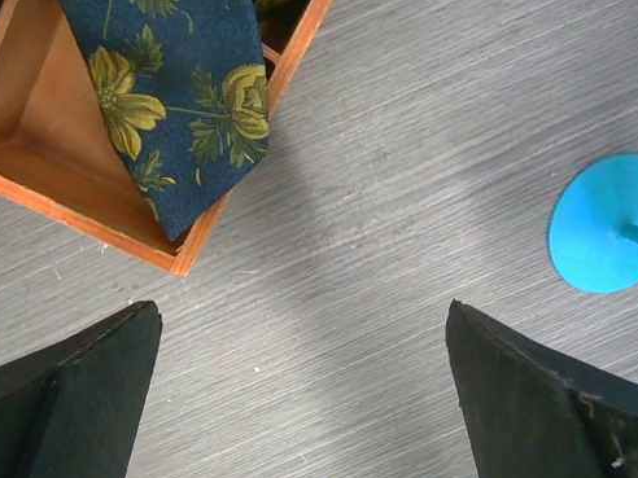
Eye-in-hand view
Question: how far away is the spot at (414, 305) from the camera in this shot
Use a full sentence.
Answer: The distance between the lens and the spot at (414, 305) is 26.2 cm.

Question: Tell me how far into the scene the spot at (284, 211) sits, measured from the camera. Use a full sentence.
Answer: Judging by eye, the spot at (284, 211) is 23.9 cm from the camera.

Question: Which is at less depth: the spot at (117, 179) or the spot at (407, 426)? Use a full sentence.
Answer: Weighing the spot at (117, 179) against the spot at (407, 426) for camera distance, the nearer is the spot at (117, 179).

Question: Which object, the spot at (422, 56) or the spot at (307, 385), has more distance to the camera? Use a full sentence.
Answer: Of the spot at (422, 56) and the spot at (307, 385), the one with the larger depth is the spot at (307, 385).

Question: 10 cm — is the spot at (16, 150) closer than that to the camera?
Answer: No

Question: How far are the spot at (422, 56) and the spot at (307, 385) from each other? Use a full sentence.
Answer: Between the spot at (422, 56) and the spot at (307, 385), the distance is 17.1 cm.

